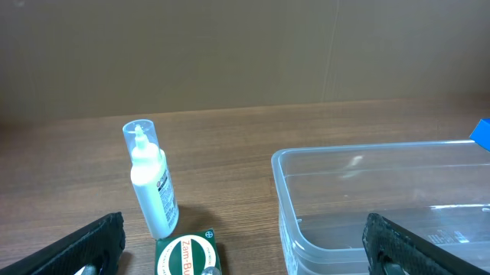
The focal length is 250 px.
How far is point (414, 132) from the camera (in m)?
0.496
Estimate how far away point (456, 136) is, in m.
0.481
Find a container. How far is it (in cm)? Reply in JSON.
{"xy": [417, 182], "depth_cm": 30.3}
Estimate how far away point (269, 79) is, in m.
0.592
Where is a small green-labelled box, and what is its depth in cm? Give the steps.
Pixel: (186, 253)
Endpoints: (155, 255), (217, 250)
Size in pixels = √((217 - 155)² + (255 - 250)²) = 62 px
Physical size ≈ 6.0 cm
Distance from the camera = focal length × physical size / size in pixels = 250 × 6.0 / 62 = 24.2 cm
